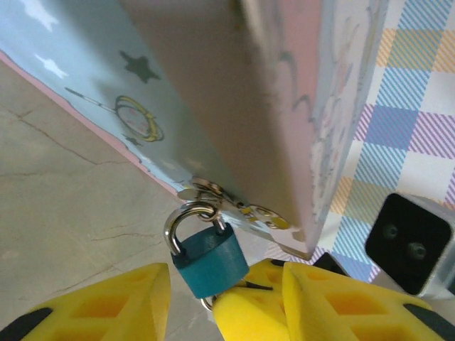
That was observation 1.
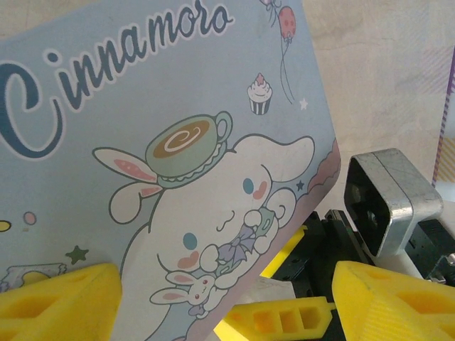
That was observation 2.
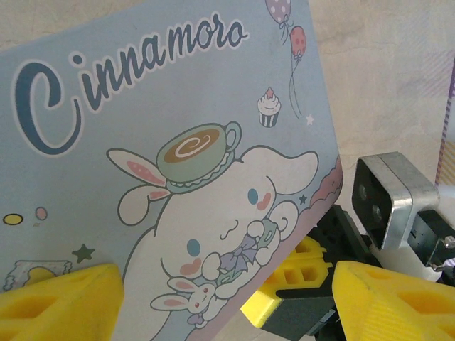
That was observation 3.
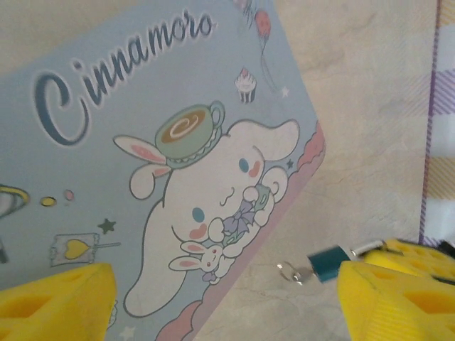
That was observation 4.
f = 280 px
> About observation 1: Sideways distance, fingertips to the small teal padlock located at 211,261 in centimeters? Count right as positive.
-0.5
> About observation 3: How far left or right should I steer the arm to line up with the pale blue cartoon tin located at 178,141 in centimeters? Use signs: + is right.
-1.9
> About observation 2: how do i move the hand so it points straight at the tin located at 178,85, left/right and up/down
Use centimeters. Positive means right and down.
[-1.8, -5.5]
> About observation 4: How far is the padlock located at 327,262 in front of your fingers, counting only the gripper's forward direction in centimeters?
7.5
